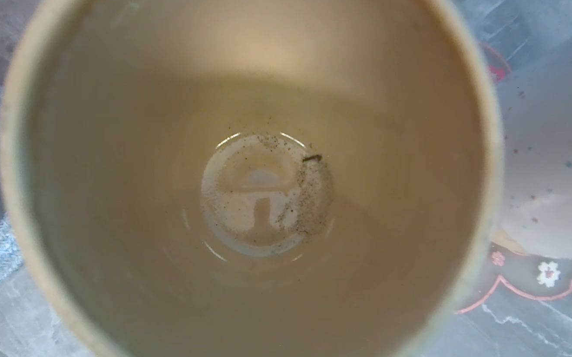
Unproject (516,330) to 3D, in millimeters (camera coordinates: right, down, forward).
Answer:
(134, 83, 174)

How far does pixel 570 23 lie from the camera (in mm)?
213

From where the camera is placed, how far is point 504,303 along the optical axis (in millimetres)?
174

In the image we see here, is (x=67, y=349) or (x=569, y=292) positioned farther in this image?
(x=569, y=292)

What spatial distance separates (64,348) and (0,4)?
0.18 m

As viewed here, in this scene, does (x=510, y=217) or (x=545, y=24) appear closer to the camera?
(x=510, y=217)

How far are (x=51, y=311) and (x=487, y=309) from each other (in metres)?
0.24

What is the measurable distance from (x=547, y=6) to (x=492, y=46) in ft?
0.17

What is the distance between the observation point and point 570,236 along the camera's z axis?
0.382ft

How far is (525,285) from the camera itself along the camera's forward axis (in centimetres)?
17.7

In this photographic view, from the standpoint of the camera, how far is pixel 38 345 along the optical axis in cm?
13.4

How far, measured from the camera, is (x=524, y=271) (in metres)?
0.18

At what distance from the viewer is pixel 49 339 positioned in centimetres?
13.5

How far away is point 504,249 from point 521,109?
3.63 inches

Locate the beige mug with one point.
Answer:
[247,82]

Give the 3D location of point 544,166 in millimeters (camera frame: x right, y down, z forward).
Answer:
(93, -3, 112)

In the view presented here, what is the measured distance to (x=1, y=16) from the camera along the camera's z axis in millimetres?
157
